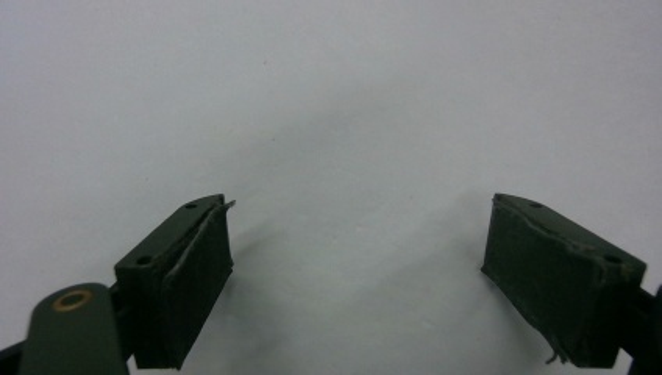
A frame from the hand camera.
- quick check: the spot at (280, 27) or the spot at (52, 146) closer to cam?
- It's the spot at (52, 146).
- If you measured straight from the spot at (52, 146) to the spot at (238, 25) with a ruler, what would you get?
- Roughly 9.2 cm in a straight line.
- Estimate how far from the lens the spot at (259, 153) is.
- Roughly 12.6 cm.
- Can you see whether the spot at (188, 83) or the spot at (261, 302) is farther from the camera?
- The spot at (188, 83) is deeper.
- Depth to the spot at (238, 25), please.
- That's 15.8 cm.
